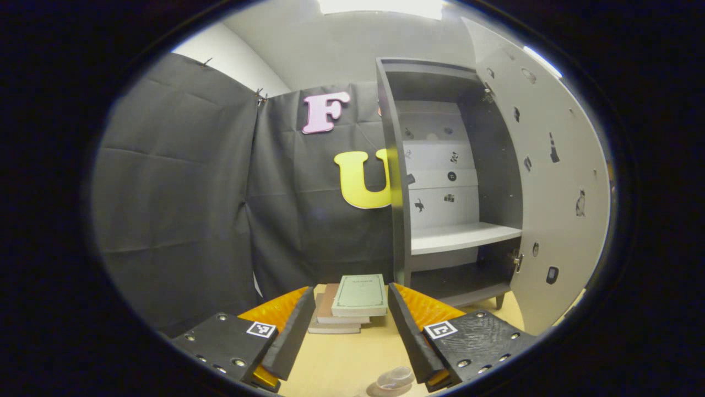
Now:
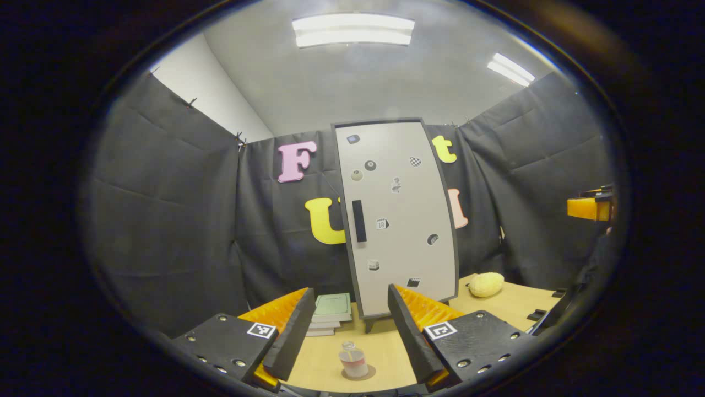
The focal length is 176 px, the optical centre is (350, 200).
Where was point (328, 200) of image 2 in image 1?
[363, 154]
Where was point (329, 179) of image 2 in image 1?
[365, 131]
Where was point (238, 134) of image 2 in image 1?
[258, 91]
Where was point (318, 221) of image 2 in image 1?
[350, 179]
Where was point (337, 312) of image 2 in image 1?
[366, 304]
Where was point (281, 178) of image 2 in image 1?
[306, 129]
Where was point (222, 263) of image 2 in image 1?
[226, 230]
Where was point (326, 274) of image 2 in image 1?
[356, 247]
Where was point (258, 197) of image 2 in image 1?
[277, 151]
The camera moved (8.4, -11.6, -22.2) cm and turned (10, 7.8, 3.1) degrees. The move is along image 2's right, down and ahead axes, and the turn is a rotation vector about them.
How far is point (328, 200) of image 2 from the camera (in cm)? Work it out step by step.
In image 1: (363, 154)
Lens distortion: too large to triangulate
Depth ≈ 115.4 cm
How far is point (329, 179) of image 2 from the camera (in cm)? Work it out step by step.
In image 1: (365, 131)
Lens distortion: too large to triangulate
Depth ≈ 122.6 cm
